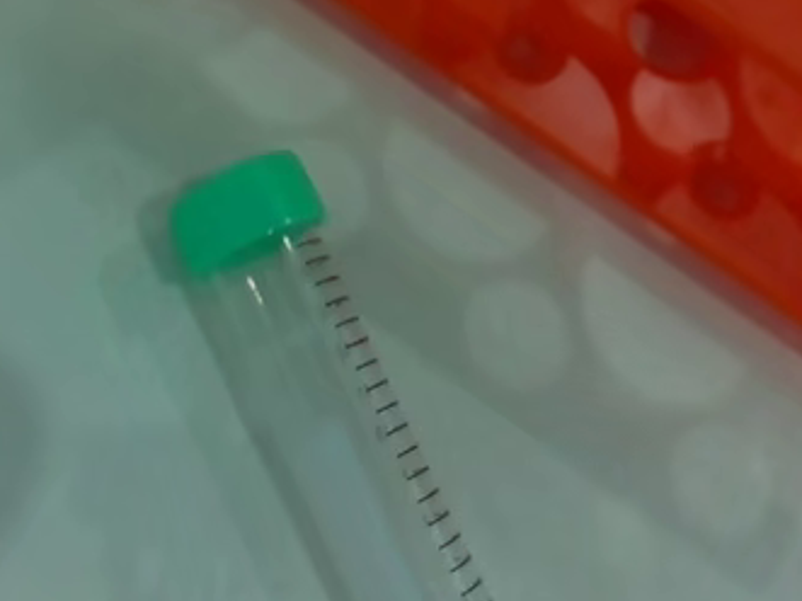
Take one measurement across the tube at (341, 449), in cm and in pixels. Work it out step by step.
Actual span ≈ 2.2 cm
Endpoints: (273, 479), (409, 420)
Apparent span = √((409 − 273)² + (479 − 420)²) = 148 px
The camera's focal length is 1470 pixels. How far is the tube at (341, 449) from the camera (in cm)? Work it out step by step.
Depth = focal length × actual span / apparent span = 1470 × 2.2 / 148 = 21.9 cm
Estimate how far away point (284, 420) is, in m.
0.21
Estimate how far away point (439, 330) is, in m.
0.22
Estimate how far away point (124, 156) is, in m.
0.22
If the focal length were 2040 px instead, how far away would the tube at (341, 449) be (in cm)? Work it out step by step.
Depth = focal length × actual span / apparent span = 2040 × 2.2 / 148 = 30.3 cm
